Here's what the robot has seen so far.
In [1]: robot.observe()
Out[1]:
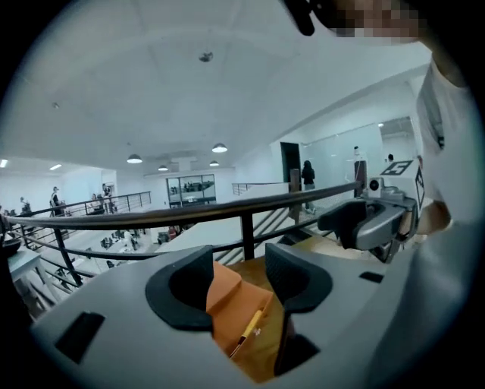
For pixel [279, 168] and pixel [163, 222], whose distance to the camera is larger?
Pixel [279, 168].
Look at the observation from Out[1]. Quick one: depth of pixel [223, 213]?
Roughly 48.5 cm.
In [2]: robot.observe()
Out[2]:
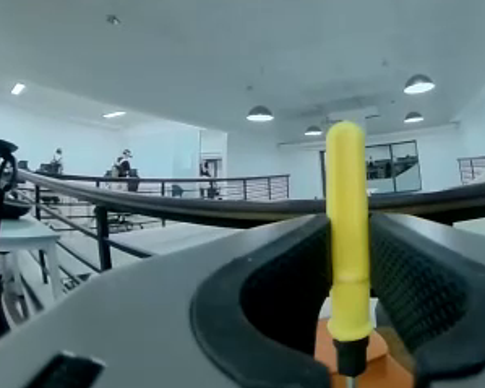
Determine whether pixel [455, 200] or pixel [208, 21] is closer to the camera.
Pixel [455, 200].
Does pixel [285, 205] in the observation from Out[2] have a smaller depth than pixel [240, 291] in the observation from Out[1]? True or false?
False.
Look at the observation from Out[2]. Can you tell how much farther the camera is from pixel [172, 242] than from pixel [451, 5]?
Roughly 308.3 cm.
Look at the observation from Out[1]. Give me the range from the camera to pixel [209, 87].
Roughly 198.4 cm.
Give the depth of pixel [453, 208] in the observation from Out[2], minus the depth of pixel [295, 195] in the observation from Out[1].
-22.3 cm.
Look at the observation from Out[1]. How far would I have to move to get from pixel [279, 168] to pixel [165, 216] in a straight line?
Roughly 332.6 cm.
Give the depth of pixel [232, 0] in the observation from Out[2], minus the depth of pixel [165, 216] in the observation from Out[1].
219.2 cm.
